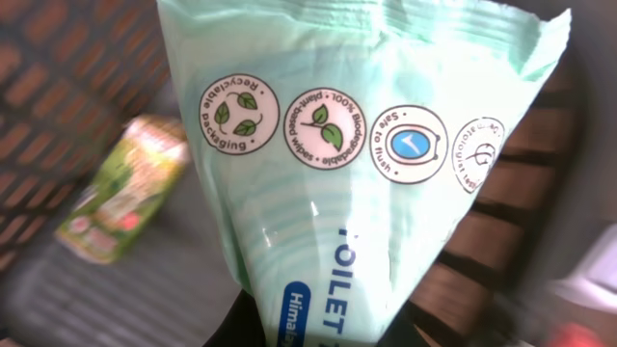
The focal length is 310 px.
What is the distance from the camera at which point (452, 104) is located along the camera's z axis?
0.086m

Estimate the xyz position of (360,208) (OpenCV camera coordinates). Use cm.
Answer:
(1.2, 0.8, 7.4)

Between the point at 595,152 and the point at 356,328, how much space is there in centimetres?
15.3

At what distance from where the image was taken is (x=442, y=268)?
18.0 centimetres

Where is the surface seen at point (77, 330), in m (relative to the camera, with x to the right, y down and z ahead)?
(-0.223, 0.150, 0.297)

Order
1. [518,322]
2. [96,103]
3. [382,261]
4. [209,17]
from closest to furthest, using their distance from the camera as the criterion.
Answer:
[382,261] → [209,17] → [518,322] → [96,103]

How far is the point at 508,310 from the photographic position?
136 millimetres

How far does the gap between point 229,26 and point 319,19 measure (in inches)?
1.05

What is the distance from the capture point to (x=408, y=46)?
0.087 metres

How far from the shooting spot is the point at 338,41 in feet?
0.285

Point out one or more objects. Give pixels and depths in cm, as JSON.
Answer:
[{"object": "mint wipes pack", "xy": [366, 193], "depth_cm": 7.5}]

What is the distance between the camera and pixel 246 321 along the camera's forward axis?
65 mm

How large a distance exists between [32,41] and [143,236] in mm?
203

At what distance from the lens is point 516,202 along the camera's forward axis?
0.163 meters

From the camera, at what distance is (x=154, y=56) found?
0.845ft

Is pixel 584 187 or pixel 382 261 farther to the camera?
pixel 584 187

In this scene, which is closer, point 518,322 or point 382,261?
point 382,261
